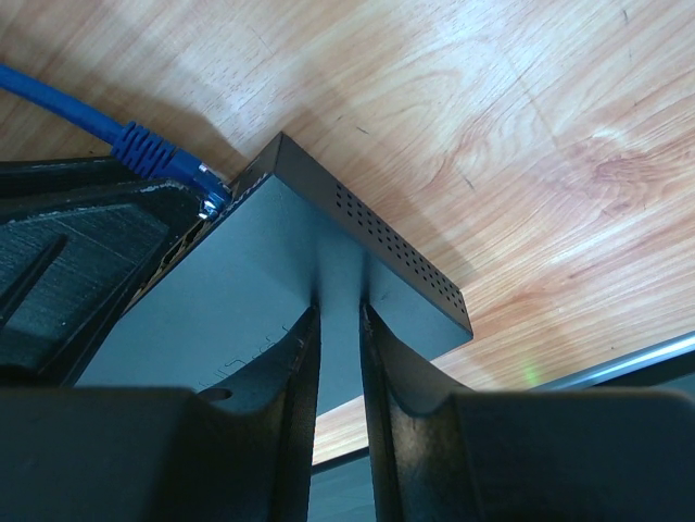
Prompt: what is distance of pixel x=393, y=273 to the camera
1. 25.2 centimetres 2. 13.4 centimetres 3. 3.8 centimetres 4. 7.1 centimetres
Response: 2. 13.4 centimetres

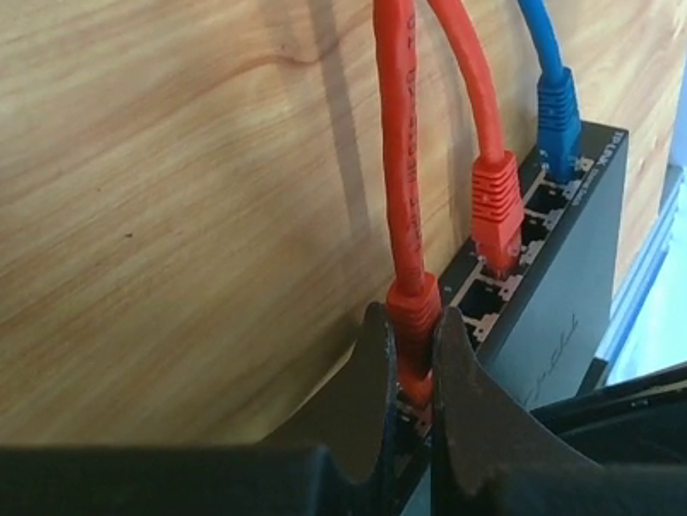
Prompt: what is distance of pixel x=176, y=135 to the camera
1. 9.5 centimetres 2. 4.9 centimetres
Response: 1. 9.5 centimetres

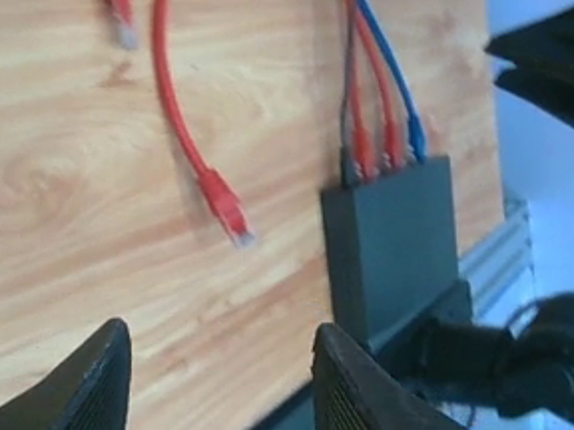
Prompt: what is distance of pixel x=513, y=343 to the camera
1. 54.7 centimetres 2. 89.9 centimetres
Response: 1. 54.7 centimetres

